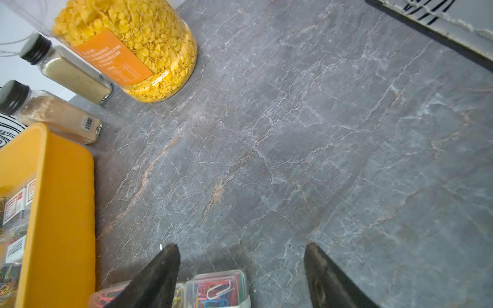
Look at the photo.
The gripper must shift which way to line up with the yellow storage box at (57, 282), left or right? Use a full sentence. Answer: To bring the tool in line with the yellow storage box at (57, 282), nudge it left.
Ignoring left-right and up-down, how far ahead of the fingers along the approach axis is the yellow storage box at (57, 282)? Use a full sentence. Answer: In the pointing direction, the distance still to close between the jaws and the yellow storage box at (57, 282) is 32 millimeters.
